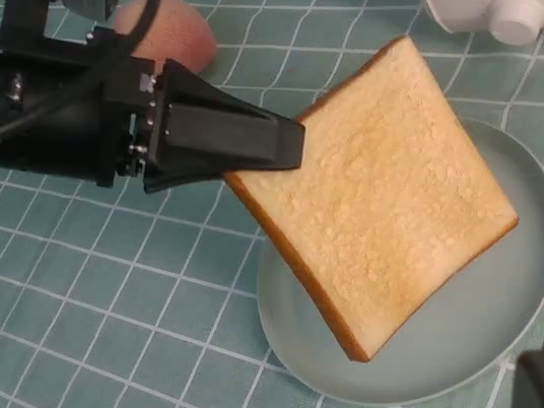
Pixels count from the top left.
Query: which is nearer, the spot at pixel (x=483, y=262) or the spot at pixel (x=135, y=128)
Result: the spot at pixel (x=135, y=128)
Query: Estimate how far from the lens the spot at pixel (x=97, y=152) is.
Result: 397 mm
Query: What's the straight distance from the spot at pixel (x=135, y=128) over to the spot at pixel (x=97, y=152)?
Result: 19 mm
